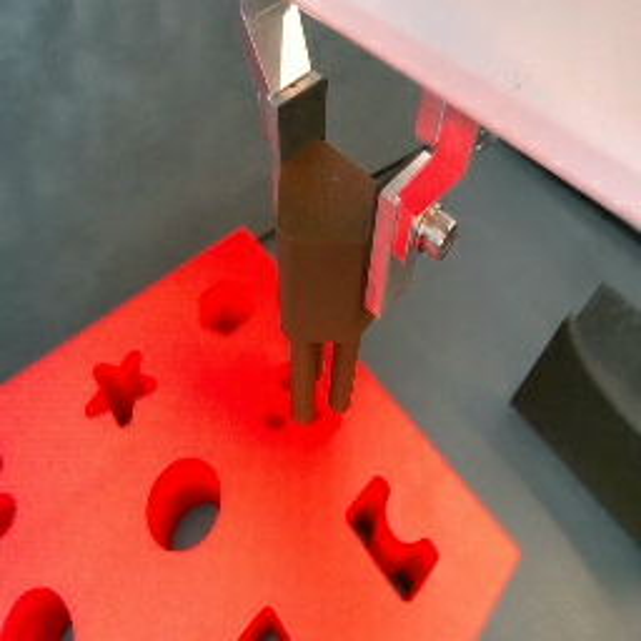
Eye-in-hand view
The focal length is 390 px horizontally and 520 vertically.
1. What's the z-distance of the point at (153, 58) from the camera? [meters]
The point at (153, 58) sits about 0.297 m away.
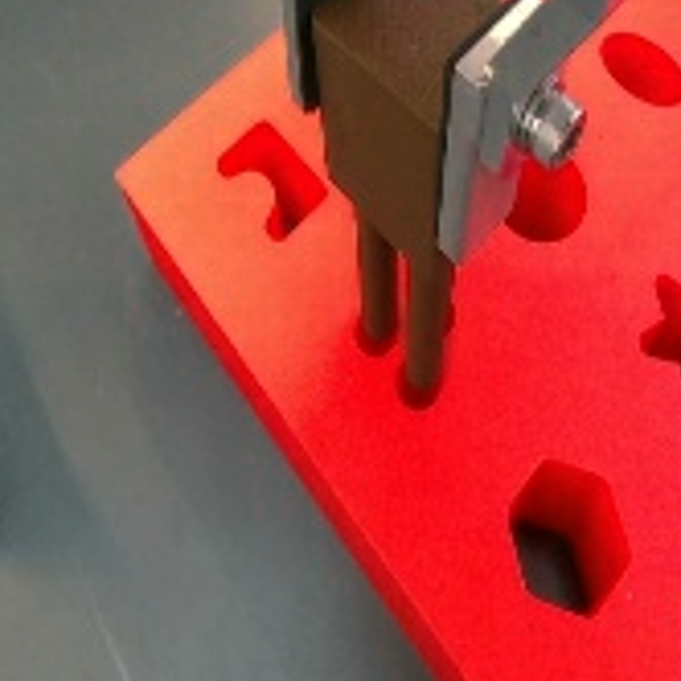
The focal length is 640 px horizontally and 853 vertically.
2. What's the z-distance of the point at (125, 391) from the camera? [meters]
The point at (125, 391) sits about 0.275 m away.
